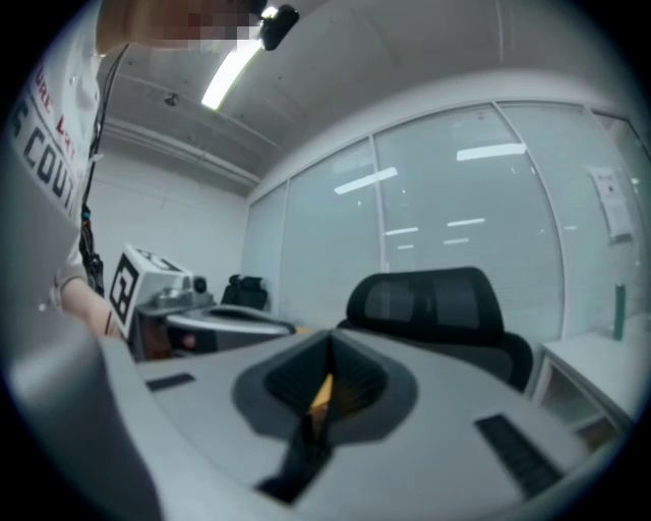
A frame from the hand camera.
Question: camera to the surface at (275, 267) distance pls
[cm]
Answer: 159.1 cm.

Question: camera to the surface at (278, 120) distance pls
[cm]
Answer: 190.4 cm.

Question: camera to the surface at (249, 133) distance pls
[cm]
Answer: 200.7 cm.

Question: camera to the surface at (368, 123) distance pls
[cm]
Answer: 111.2 cm.

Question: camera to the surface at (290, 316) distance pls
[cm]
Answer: 134.2 cm.

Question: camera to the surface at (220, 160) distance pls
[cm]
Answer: 170.5 cm.

